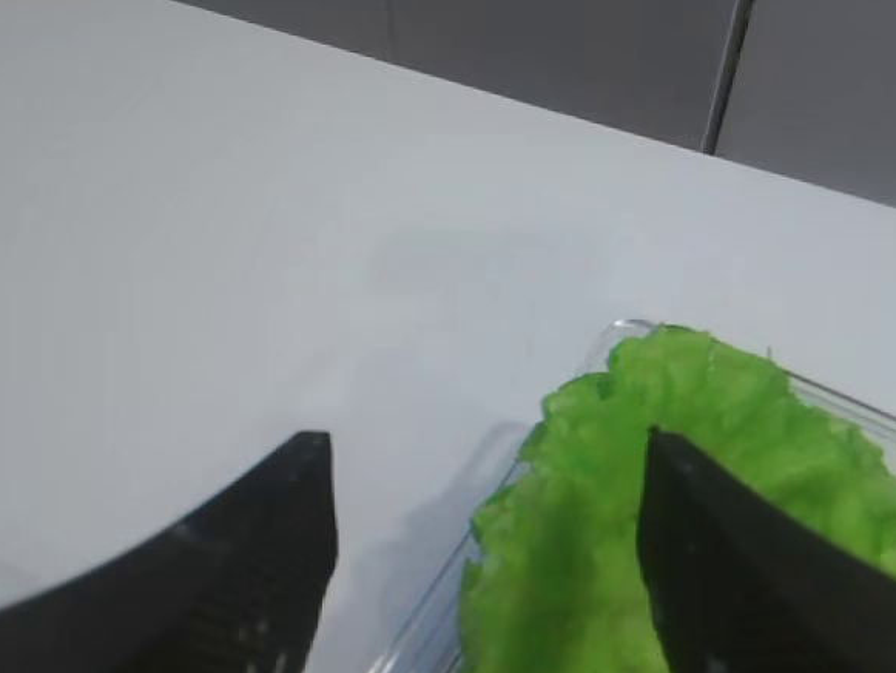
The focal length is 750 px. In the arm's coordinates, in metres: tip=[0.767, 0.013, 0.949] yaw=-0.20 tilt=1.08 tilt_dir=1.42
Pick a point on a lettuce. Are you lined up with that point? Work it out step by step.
Lettuce: at (559, 641)
Spot straight below the gripper: (493, 527)
Error right in the image ≈ 0.011 m
Error up in the image ≈ -0.012 m
Image right, in the arm's axes = (cos(yaw), sin(yaw)) = (cos(-0.20), sin(-0.20)) = (0.980, -0.199)
Image up, in the arm's axes = (-sin(yaw), cos(yaw)) = (0.199, 0.980)
Move = error right × image right + error up × image up = 0.011 × (0.980, -0.199) + (-0.012) × (0.199, 0.980) = (0.008, -0.014) m
Goal = tip + move = (0.767, 0.013) + (0.008, -0.014) = (0.775, -0.001) m
Distance to move = √(0.008² + (-0.014)²) = 0.016 m
Lined up (within 0.02 m)? 0.016 < 0.02, so yes
